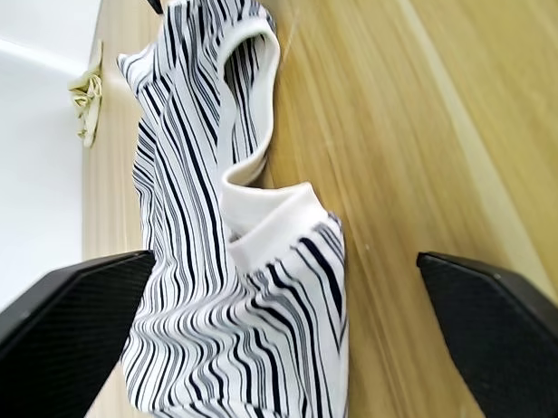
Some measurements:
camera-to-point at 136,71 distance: 0.270 meters
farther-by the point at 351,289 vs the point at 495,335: 0.053 meters
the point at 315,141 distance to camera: 0.135 meters
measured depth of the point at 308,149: 0.138 meters
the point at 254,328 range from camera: 0.131 meters
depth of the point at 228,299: 0.154 meters
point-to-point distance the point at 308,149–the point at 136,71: 0.222 meters
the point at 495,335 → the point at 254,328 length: 0.099 meters
